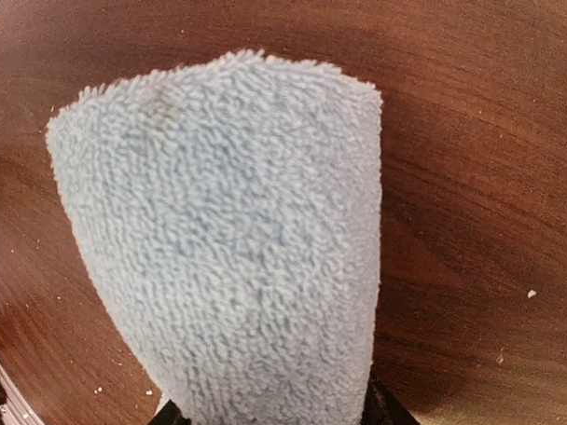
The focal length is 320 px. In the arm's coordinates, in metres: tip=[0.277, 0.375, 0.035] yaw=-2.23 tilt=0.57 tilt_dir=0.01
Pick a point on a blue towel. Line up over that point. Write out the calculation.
Blue towel: pixel (219, 181)
Where the gripper would land: (282, 391)
Offset right in the picture: about 0.004 m
Offset up in the picture: about 0.060 m
Picture right, in the arm's axes = (cos(yaw), sin(yaw)) = (cos(-2.23), sin(-2.23)) = (-0.612, -0.790)
Picture up, in the arm's axes = (-sin(yaw), cos(yaw)) = (0.790, -0.612)
Move = offset right * picture right + offset up * picture up = 0.004 * (-0.612, -0.790) + 0.060 * (0.790, -0.612) = (0.045, -0.040) m
Goal = tip + move = (0.277, 0.375) + (0.045, -0.040) = (0.322, 0.335) m
Length of the move = sqrt(0.045^2 + (-0.040)^2) = 0.060 m
Lined up already (within 0.02 m)? 0.060 >= 0.02, so no
